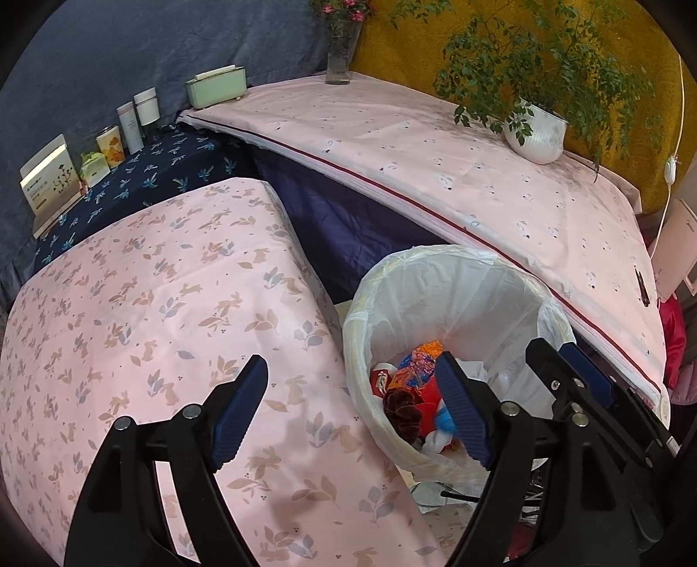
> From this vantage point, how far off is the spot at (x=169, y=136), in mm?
682 mm
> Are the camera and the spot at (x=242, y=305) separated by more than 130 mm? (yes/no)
yes
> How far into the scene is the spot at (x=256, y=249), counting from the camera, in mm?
297 mm
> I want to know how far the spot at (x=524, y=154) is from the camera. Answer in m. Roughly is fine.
0.48 m
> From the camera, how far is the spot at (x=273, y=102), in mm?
632 mm
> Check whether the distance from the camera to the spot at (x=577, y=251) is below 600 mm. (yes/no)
yes
